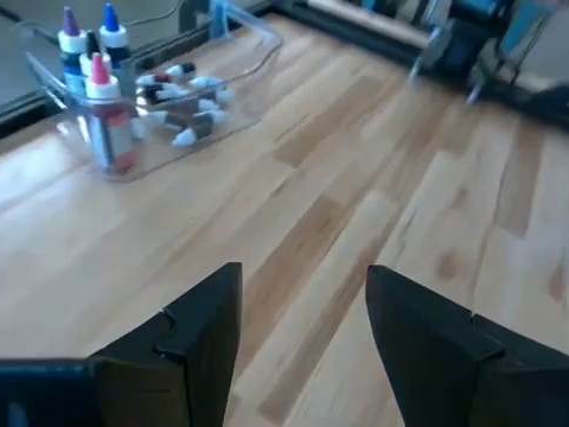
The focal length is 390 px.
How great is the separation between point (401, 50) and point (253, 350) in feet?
2.032

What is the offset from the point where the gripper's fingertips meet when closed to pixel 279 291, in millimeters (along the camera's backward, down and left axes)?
(-241, 51, 13)

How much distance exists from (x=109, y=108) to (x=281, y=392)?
0.292 m

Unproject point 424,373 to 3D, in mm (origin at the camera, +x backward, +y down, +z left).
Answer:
(-75, 31, -27)

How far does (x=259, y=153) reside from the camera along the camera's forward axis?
0.471 meters

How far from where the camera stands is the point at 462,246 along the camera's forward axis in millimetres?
432

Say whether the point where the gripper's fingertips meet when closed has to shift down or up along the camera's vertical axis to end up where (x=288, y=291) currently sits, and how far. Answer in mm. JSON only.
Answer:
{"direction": "down", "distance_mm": 51}

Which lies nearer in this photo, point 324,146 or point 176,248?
point 176,248

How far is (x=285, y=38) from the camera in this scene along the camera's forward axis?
0.693 metres

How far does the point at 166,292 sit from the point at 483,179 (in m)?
0.432

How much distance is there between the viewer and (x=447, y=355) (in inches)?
2.68

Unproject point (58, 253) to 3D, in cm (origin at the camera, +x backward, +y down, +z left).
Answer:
(-33.2, 3.5, 20.0)

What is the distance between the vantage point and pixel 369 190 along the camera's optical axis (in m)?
0.465

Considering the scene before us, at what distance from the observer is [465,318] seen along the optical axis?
74 mm

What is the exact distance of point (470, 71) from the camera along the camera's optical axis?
665mm

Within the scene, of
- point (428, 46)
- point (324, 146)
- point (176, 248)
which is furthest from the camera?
point (428, 46)

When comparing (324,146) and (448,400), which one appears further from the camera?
(324,146)

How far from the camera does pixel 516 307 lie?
1.274 ft

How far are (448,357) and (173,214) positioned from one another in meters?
0.349

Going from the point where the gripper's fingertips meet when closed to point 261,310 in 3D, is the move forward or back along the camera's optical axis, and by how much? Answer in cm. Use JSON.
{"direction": "forward", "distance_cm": 22.5}

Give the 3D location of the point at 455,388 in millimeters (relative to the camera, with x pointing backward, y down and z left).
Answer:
(-66, 30, -29)

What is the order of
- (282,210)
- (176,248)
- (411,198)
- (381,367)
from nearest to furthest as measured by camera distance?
(381,367)
(176,248)
(282,210)
(411,198)

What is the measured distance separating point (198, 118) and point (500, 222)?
38.9 cm

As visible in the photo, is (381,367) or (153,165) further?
(153,165)

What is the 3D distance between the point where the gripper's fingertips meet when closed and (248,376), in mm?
216

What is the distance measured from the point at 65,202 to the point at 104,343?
15.6 centimetres

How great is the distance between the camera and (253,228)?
0.392 meters
